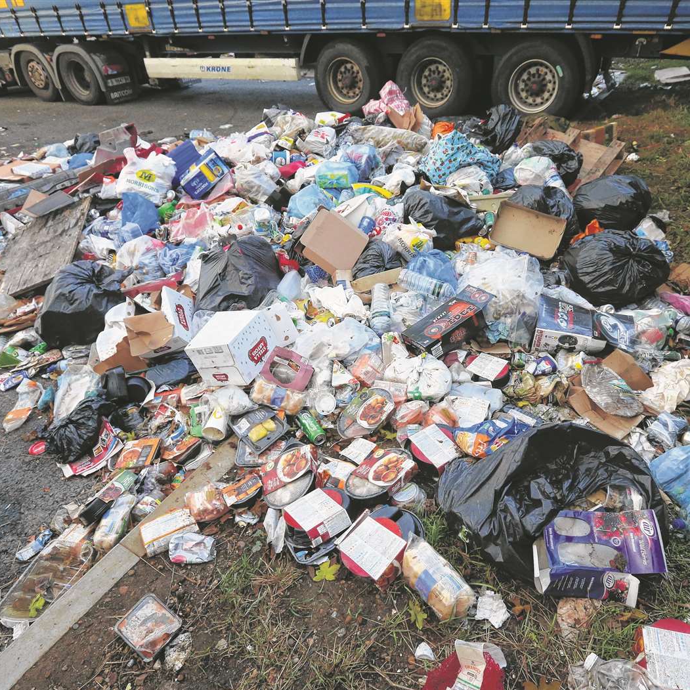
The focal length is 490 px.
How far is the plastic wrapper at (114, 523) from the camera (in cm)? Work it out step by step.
Opposite edges: (136, 495), (95, 548)
Physical size ≈ 31.5 cm
Apparent size = √((136 − 95)² + (548 − 495)²) = 67 px
Distance from the camera = focal length × physical size / apparent size = 490 × 31.5 / 67 = 230.4 cm
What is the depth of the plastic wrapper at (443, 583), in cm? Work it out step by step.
Opposite edges: (404, 549), (466, 615)
Physical size ≈ 34.3 cm
Apparent size = √((466 − 404)² + (615 − 549)²) = 91 px
Distance from the camera = focal length × physical size / apparent size = 490 × 34.3 / 91 = 184.7 cm
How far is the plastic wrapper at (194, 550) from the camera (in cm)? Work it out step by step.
Opposite edges: (168, 548), (215, 548)
Physical size ≈ 20.5 cm
Apparent size = 215 − 168 = 47 px
Distance from the camera = focal length × physical size / apparent size = 490 × 20.5 / 47 = 213.7 cm
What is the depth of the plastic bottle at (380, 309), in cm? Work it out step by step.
Opposite edges: (380, 283), (380, 336)
Physical size ≈ 33.3 cm
Apparent size = 336 − 283 = 53 px
Distance from the camera = focal length × physical size / apparent size = 490 × 33.3 / 53 = 307.9 cm
